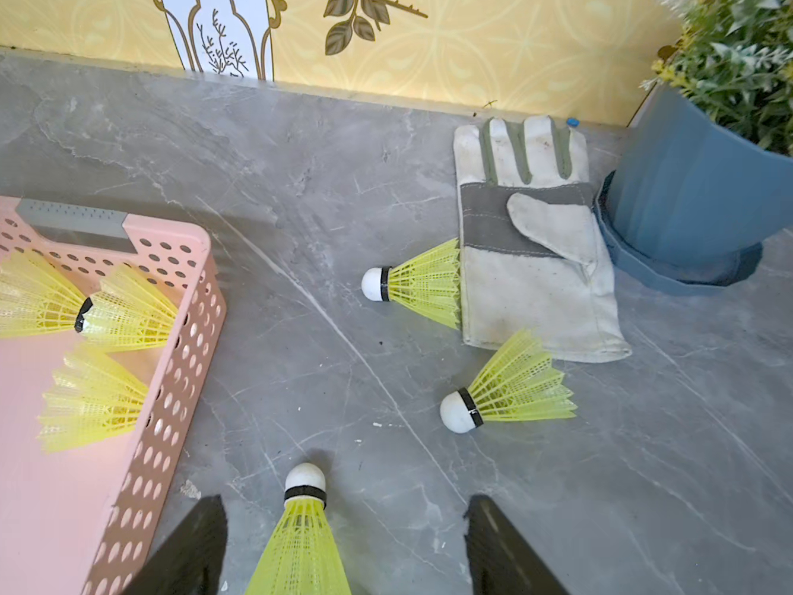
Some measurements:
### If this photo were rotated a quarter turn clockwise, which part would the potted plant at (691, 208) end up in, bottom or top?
bottom

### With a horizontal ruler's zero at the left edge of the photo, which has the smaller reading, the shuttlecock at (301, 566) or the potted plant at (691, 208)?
the shuttlecock

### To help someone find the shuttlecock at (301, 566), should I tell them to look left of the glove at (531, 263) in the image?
yes

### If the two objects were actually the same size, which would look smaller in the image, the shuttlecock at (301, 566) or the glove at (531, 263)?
the glove

